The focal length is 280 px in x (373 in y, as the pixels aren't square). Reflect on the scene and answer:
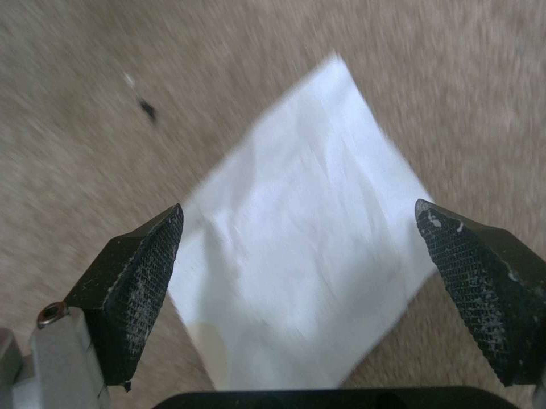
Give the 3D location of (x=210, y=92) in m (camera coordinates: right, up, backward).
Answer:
(-0.037, 0.049, -0.164)

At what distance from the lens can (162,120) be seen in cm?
16.4

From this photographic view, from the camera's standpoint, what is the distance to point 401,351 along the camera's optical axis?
0.125 meters

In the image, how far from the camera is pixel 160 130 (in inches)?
6.42

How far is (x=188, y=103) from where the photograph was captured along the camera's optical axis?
0.164 metres

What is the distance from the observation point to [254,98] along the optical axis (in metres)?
0.163

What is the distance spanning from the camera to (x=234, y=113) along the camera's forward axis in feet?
0.532

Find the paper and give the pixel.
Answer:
(301,267)

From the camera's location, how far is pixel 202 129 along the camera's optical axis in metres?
0.161

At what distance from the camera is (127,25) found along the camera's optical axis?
0.174 metres
